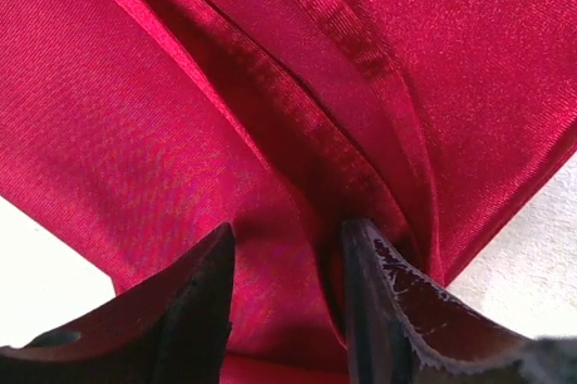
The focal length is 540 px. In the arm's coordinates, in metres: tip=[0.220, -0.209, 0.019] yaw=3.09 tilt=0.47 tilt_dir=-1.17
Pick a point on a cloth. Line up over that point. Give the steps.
Cloth: at (287, 33)
Going straight down, the gripper lands at: (295, 230)
Error right in the image: about -0.003 m
Error up in the image: about 0.053 m
Image right, in the arm's axes = (cos(yaw), sin(yaw)) = (cos(3.09), sin(3.09)) = (-0.999, 0.052)
Image up, in the arm's axes = (-sin(yaw), cos(yaw)) = (-0.052, -0.999)
Move = error right * image right + error up * image up = -0.003 * (-0.999, 0.052) + 0.053 * (-0.052, -0.999) = (0.000, -0.053) m
Goal = tip + move = (0.220, -0.209) + (0.000, -0.053) = (0.220, -0.262) m
Distance to move = sqrt(0.000^2 + (-0.053)^2) = 0.053 m
Lined up before moving (within 0.02 m)? 0.053 >= 0.02, so no
